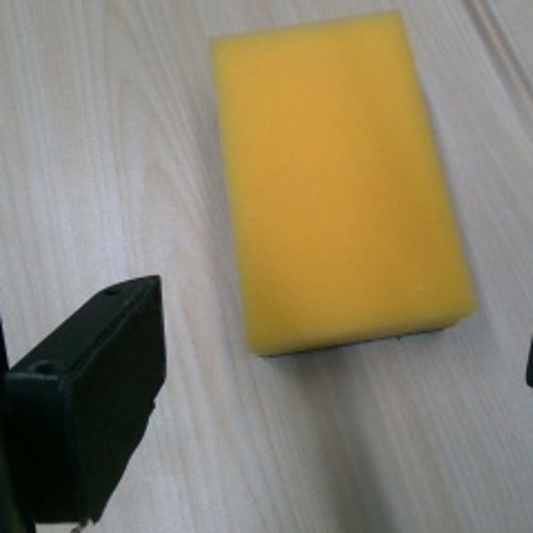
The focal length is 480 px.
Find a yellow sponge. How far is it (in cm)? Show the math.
Position in the image: (354, 272)
Endpoints: (230, 198), (441, 166)
Span in the image = √((441 - 230)² + (198 - 166)²) = 213 px
Physical span ≈ 6.8 cm
Depth = focal length × physical span / span in the image = 480 × 6.8 / 213 = 15.3 cm
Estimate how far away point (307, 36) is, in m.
0.17
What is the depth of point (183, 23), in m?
0.21
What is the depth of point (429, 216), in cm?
14.9
